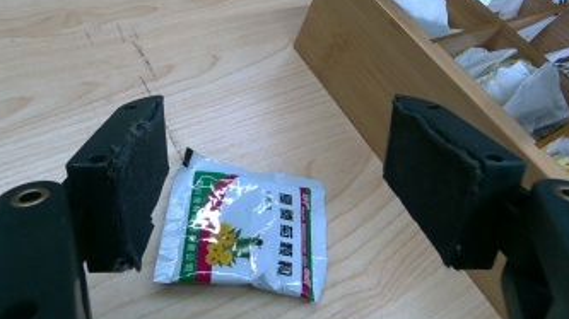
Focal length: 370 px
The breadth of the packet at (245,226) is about 8.0 cm.
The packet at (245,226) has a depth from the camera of 17.5 cm.
